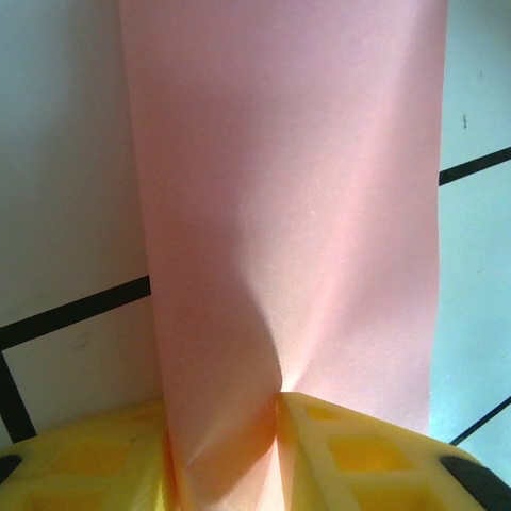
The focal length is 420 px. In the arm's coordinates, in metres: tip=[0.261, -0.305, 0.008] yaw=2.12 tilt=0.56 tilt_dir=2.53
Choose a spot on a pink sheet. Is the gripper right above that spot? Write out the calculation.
Pink sheet: at (286, 114)
Spot straight below the gripper: (225, 411)
Gap right in the image ≈ 0.013 m
Gap up in the image ≈ 0.063 m
Image right, in the arm's axes = (cos(yaw), sin(yaw)) = (cos(2.12), sin(2.12)) = (-0.522, 0.853)
Image up, in the arm's axes = (-sin(yaw), cos(yaw)) = (-0.853, -0.522)
Move = gap right × image right + gap up × image up = 0.013 × (-0.522, 0.853) + 0.063 × (-0.853, -0.522) = (-0.061, -0.022) m
New position = tip + move = (0.261, -0.305) + (-0.061, -0.022) = (0.200, -0.327) m
Length of the move = √((-0.061)² + (-0.022)²) = 0.065 m
Lined up (within 0.02 m)? 0.065 ≥ 0.02, so no
